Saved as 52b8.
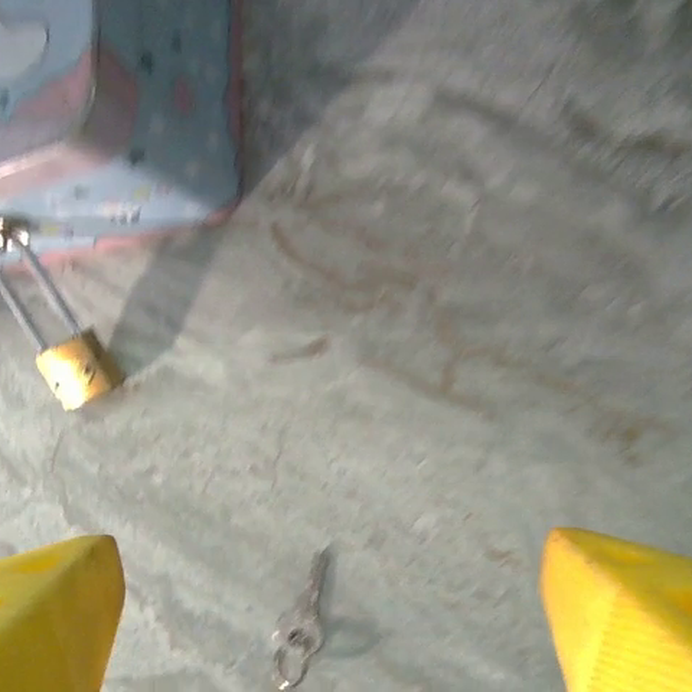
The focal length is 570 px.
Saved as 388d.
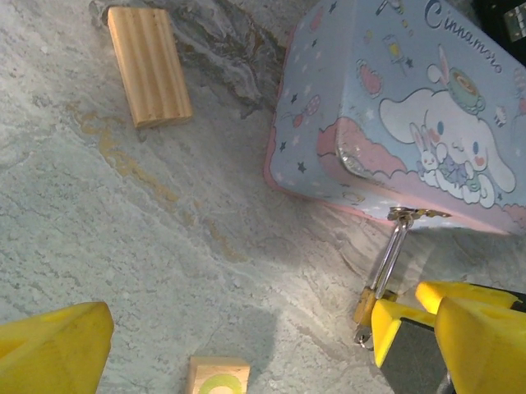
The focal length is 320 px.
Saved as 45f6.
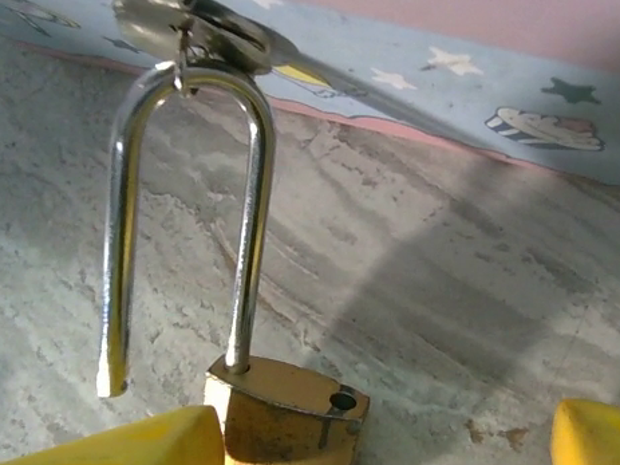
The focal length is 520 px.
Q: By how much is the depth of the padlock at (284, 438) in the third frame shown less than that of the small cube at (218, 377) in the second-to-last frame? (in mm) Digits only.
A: 73
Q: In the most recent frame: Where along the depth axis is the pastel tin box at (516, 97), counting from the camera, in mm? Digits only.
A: 65
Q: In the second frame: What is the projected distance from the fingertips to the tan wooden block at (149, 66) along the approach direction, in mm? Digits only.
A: 109
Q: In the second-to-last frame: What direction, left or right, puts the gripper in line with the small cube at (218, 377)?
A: left
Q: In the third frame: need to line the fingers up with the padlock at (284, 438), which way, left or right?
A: left
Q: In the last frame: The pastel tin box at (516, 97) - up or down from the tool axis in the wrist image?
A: up
